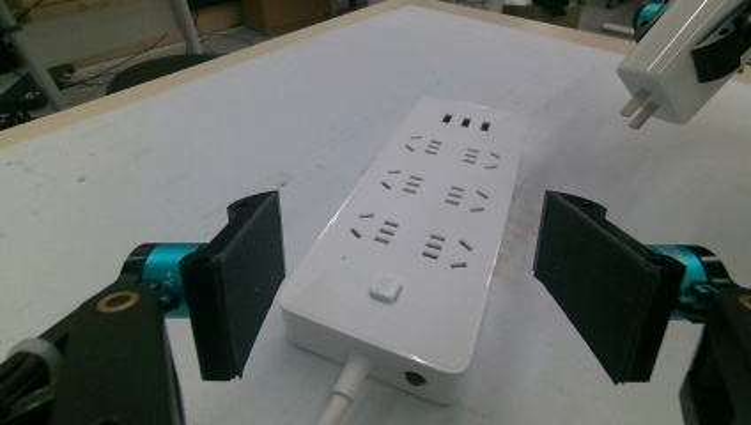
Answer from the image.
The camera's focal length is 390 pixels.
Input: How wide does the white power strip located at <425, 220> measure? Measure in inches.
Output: 3.4 in
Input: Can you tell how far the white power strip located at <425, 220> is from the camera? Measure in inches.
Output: 8.1 in
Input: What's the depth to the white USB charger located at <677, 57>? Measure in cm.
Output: 18.3 cm
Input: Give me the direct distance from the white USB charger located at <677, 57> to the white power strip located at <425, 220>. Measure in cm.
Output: 14.4 cm
